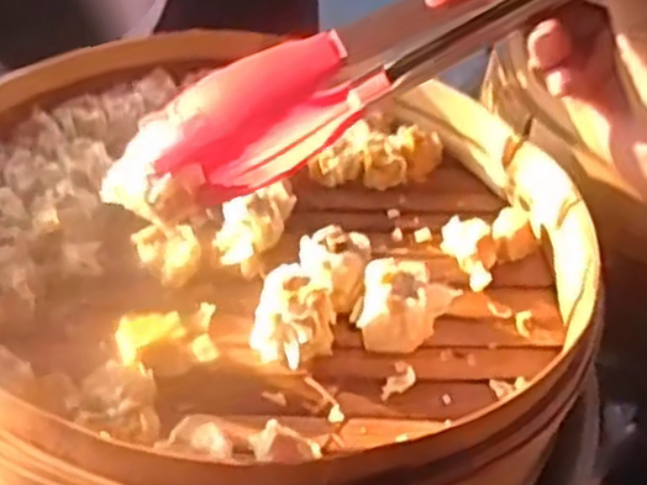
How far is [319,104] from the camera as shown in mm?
406

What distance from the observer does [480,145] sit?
621mm

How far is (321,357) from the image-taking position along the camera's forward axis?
0.495 meters

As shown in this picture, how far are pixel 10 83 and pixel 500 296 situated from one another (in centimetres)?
33.1

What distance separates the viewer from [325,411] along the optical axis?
462 mm

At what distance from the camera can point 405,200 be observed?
615 millimetres

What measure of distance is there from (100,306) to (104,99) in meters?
0.179

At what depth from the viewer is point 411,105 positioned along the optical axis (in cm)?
64.4

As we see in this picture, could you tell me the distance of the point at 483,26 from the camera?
40.5 cm

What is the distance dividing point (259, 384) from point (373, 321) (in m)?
0.070

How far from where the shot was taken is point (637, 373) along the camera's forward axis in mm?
722

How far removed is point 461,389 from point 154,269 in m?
0.184

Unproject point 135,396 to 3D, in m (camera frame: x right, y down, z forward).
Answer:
(-0.089, 0.073, 0.420)

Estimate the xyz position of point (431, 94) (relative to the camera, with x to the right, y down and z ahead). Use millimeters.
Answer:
(73, -99, 636)

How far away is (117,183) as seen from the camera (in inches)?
15.10

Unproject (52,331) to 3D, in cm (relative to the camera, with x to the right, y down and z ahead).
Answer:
(-14.7, 4.9, 48.6)
